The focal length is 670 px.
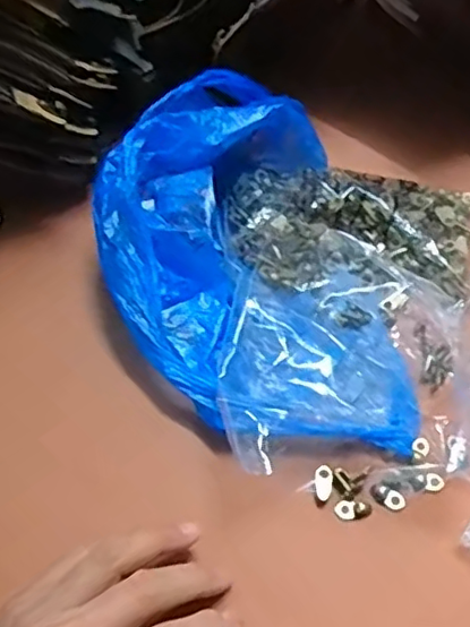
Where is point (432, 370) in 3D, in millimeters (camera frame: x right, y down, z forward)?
(115, 33, 385)

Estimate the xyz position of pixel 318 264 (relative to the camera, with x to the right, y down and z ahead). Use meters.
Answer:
(0.054, -0.032, 0.432)

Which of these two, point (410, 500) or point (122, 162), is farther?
point (122, 162)

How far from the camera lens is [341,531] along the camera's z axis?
341 mm

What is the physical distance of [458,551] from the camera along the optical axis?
332 mm

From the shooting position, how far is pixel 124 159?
15.41 inches

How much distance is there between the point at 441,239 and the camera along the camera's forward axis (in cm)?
42.4

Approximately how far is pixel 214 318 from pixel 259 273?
53 millimetres

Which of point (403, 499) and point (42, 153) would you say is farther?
point (42, 153)

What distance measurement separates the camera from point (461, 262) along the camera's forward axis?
0.426 meters

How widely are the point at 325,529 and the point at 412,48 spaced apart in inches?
14.90

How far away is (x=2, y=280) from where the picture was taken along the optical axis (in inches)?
17.19

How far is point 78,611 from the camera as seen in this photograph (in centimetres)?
28.4

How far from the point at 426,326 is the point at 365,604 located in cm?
16.4

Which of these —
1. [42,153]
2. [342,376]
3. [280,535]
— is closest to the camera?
[280,535]

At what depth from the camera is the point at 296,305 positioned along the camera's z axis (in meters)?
0.410

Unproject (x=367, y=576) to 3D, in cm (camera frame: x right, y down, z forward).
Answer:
(6.5, 13.0, 32.9)

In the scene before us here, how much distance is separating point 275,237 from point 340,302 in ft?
0.204

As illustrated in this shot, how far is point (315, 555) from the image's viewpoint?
33.4 centimetres

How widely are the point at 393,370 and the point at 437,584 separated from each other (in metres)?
0.118

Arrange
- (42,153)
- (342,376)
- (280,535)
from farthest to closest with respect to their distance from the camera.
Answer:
(42,153)
(342,376)
(280,535)

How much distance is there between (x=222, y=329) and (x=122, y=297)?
0.192 ft

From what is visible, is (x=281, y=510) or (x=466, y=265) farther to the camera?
(x=466, y=265)
